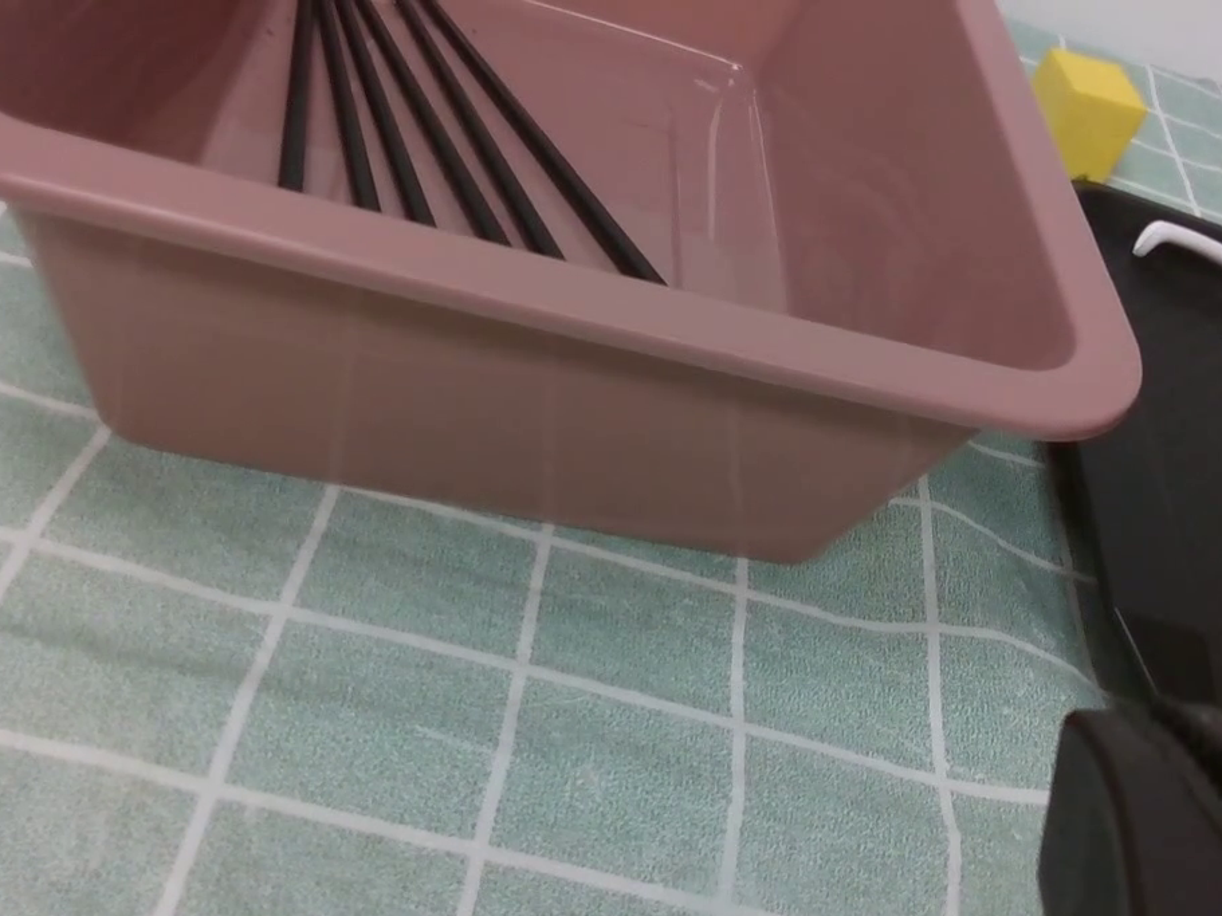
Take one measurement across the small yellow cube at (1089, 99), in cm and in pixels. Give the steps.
True size ≈ 4.8 cm
Opposite edges: (1069, 51), (1117, 163)
Apparent size = √((1117 - 1069)² + (163 - 51)²) = 122 px
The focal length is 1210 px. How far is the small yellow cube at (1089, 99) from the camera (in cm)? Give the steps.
Depth = focal length · true size / apparent size = 1210 · 4.8 / 122 = 47.6 cm
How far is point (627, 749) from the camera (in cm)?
24.4
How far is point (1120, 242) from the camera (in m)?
0.459
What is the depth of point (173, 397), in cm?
23.5
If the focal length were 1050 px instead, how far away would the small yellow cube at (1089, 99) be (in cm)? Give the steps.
Depth = focal length · true size / apparent size = 1050 · 4.8 / 122 = 41.3 cm
